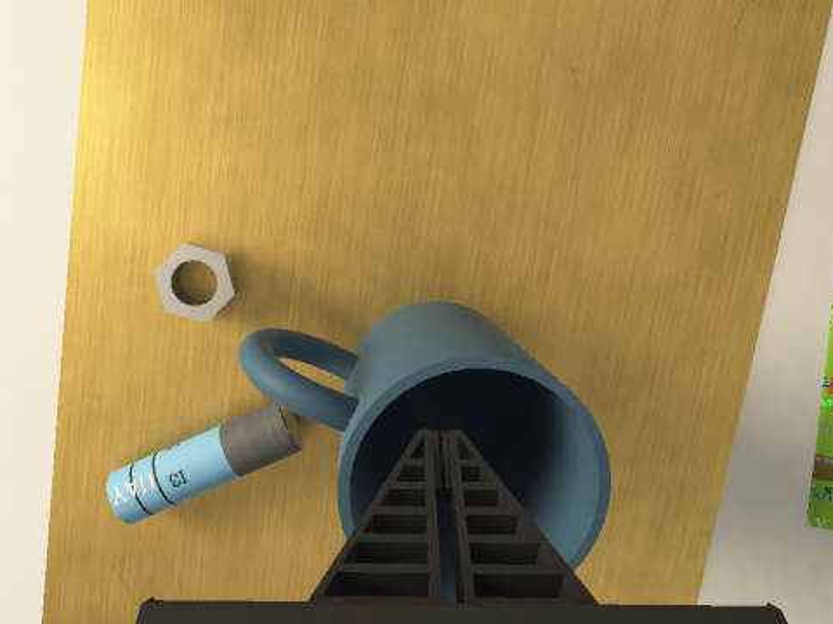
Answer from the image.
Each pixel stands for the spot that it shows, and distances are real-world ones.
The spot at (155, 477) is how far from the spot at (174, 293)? approx. 67 mm
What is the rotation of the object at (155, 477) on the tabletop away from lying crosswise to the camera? approx. 23°
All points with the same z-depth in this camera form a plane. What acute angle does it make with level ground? approx. 10°
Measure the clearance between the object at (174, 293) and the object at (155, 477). approx. 38 mm
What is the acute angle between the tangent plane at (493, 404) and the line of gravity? approx. 90°
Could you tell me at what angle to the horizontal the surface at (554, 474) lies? approx. 90°
